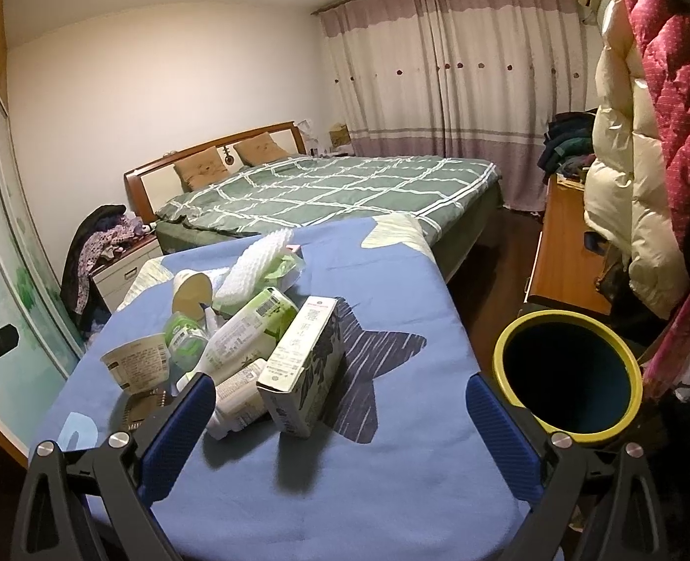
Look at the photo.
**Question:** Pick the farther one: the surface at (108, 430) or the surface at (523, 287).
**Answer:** the surface at (523, 287)

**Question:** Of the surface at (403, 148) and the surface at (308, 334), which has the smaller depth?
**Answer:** the surface at (308, 334)

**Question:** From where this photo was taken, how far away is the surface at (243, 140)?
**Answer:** about 259 cm

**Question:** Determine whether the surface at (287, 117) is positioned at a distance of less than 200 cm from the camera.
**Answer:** nope

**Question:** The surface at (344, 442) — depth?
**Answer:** about 23 cm

